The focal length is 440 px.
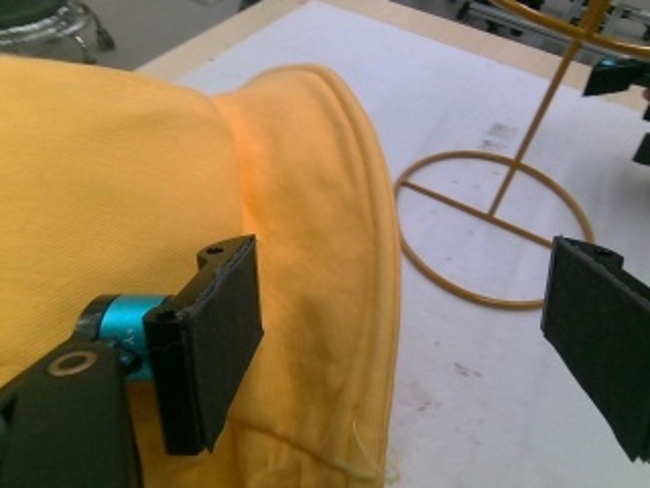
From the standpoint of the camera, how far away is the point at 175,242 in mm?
146

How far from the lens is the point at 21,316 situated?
0.356 ft

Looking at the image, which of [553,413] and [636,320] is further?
[553,413]

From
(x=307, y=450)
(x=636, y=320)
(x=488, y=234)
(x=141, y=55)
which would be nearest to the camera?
(x=636, y=320)

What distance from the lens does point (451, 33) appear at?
557mm

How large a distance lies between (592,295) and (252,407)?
107 millimetres

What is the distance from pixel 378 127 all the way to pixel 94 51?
1.577 metres

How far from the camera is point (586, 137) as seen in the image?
0.412m

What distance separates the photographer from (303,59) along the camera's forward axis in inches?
18.57

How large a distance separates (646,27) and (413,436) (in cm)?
310.0

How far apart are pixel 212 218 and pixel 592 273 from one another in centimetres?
12.6

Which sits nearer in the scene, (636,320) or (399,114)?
(636,320)

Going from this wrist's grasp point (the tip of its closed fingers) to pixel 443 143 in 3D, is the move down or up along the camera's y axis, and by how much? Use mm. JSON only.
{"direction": "up", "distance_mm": 99}

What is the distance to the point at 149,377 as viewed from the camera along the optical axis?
7.8 cm

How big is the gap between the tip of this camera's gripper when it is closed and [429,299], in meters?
0.185

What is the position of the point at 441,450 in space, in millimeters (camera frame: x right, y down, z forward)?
(62, 110, 229)

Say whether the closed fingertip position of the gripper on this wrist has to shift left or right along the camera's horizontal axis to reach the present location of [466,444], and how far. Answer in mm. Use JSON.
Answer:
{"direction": "right", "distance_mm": 58}

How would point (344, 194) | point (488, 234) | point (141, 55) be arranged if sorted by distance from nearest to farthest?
1. point (344, 194)
2. point (488, 234)
3. point (141, 55)

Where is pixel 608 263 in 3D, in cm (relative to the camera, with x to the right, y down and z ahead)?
(5.7, 0.4, 8.3)

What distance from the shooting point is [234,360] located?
0.092 metres

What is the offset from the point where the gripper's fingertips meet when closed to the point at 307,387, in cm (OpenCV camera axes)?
(-2.5, 4.5, 5.0)

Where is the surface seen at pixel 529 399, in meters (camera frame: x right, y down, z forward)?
(0.119, 0.091, 0.248)

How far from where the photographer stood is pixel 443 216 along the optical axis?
336 millimetres

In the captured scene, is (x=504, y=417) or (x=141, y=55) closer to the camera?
(x=504, y=417)

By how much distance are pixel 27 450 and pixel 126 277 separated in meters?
0.081

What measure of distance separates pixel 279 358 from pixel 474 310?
0.167m

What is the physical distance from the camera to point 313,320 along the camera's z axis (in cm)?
16.9
